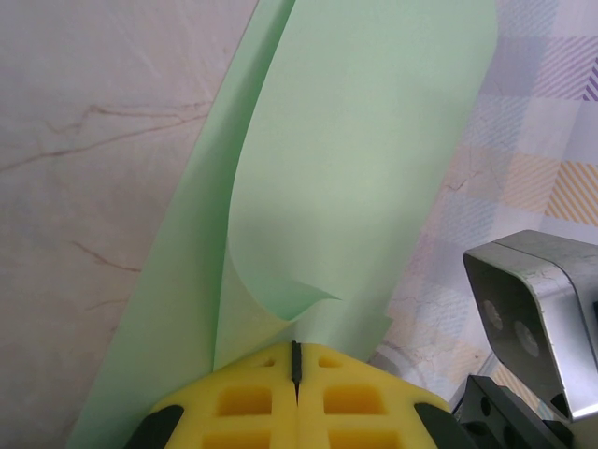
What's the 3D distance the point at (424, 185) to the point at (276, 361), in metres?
The point at (276, 361) lies at a distance from the point at (424, 185) of about 0.086m.

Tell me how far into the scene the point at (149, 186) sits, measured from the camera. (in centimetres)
The depth of the point at (149, 186) is 5.3cm.

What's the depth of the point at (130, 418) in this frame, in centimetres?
The point at (130, 418) has a depth from the camera of 6.2cm.

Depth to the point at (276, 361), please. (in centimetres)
The distance from the camera to the point at (276, 361) is 8.0cm.

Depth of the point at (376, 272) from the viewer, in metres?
The point at (376, 272) is at a depth of 0.122m.

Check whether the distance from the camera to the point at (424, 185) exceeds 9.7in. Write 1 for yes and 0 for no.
0

